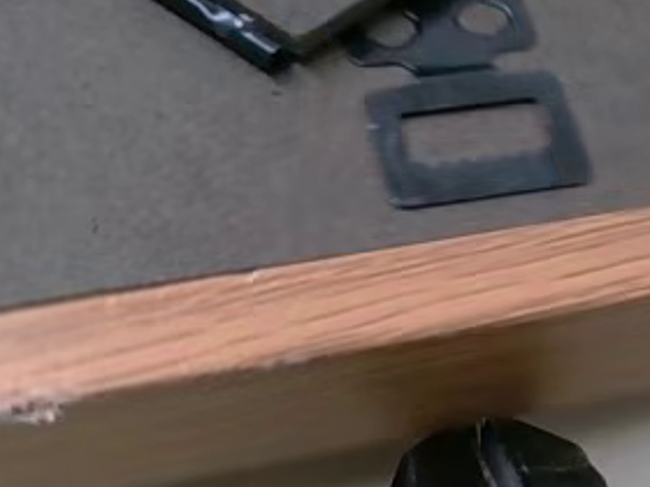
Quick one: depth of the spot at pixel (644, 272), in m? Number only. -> 0.079
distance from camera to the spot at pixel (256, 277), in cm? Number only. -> 7.9
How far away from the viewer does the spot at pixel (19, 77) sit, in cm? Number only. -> 10.5
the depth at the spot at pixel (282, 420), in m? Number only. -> 0.080
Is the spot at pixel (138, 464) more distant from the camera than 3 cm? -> yes
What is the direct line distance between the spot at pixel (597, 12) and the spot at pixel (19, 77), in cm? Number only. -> 6.7
